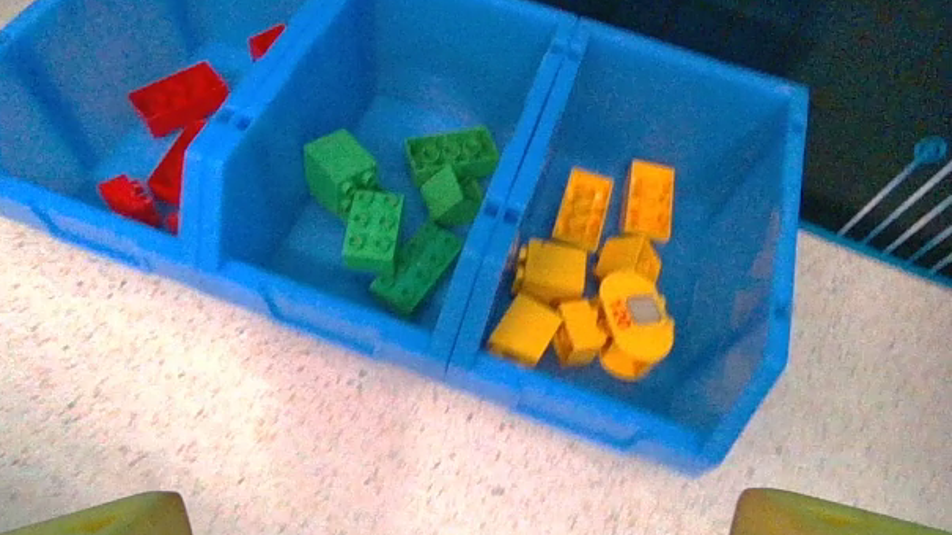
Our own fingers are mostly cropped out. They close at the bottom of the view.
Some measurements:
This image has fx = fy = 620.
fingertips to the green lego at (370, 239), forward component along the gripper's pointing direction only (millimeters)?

287 millimeters

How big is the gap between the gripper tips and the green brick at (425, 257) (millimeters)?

318 millimeters

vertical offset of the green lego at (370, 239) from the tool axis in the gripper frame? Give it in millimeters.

66 millimeters down

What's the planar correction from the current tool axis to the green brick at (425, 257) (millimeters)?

19 millimeters to the left, 85 millimeters down

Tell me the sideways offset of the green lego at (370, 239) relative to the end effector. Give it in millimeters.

52 millimeters to the left

